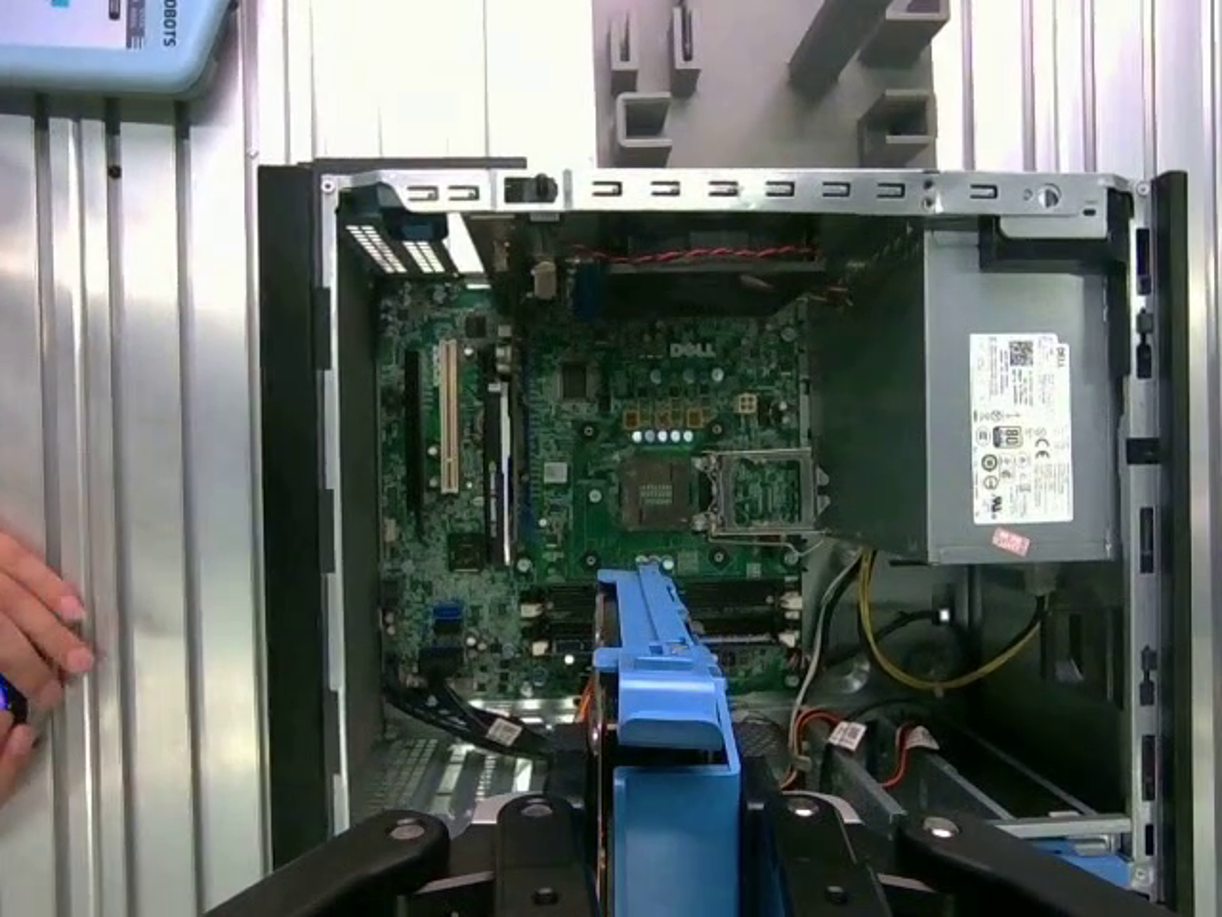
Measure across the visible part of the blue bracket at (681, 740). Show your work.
True span ~ 2.0 cm
Edges: (620, 745), (732, 736)
Span in pixels = sqrt((732 - 620)**2 + (745 - 736)**2) = 112 px
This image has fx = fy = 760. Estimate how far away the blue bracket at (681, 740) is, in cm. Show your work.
Depth = focal length * true span / span in pixels = 760 * 2.0 / 112 = 13.6 cm
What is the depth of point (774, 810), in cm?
11.5
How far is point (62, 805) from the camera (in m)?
0.44
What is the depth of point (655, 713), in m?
0.13
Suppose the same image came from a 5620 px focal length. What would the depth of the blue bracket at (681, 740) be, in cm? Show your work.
Depth = focal length * true span / span in pixels = 5620 * 2.0 / 112 = 100.4 cm
